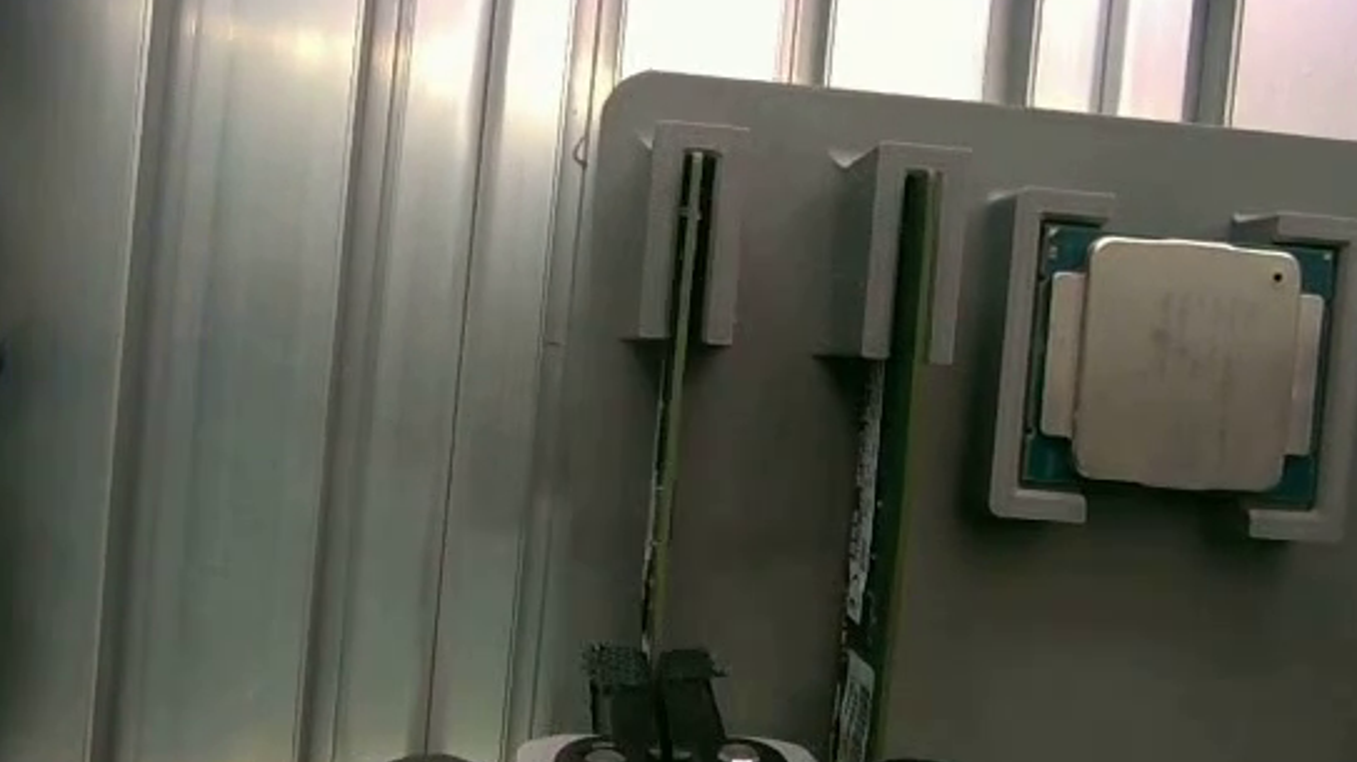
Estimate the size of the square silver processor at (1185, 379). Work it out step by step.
True span: about 4.3 cm
Opposite edges: (1177, 489), (1197, 242)
Apparent span = sqrt((1197 - 1177)^2 + (489 - 242)^2) = 248 px
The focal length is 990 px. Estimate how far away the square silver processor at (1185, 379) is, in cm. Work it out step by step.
Depth = focal length * true span / apparent span = 990 * 4.3 / 248 = 17.2 cm
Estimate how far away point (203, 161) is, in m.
0.187
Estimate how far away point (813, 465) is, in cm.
18.2
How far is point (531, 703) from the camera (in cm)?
19.1
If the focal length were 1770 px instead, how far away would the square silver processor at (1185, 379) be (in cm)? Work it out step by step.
Depth = focal length * true span / apparent span = 1770 * 4.3 / 248 = 30.7 cm
